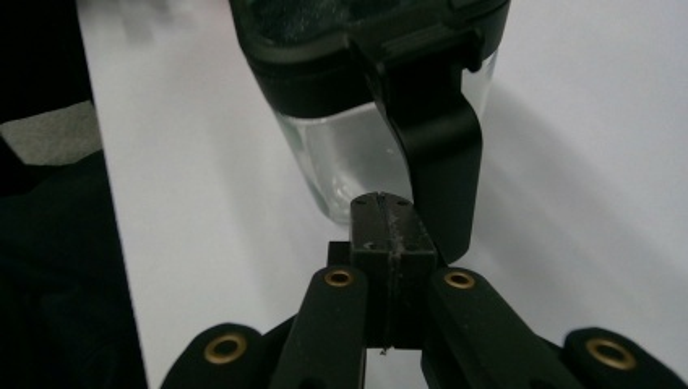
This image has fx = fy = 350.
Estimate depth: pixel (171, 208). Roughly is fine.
Looks like 18 centimeters.
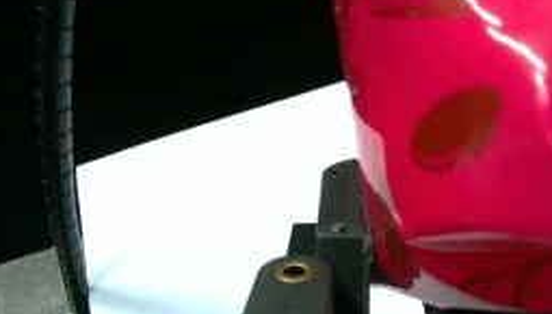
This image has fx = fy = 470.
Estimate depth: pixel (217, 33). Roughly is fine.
Looks like 75 centimeters.
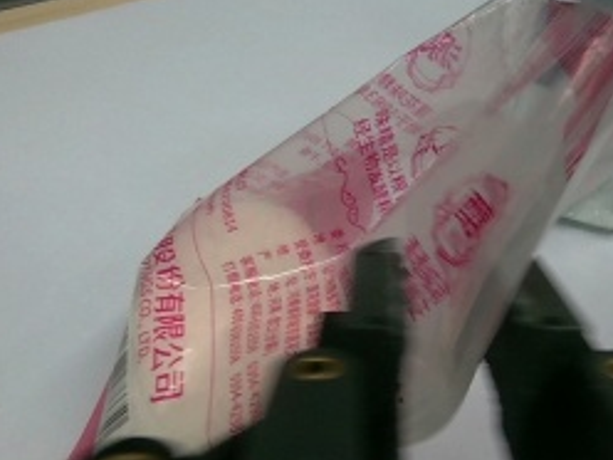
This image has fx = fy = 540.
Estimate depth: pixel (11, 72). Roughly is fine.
Looks like 36 centimeters.
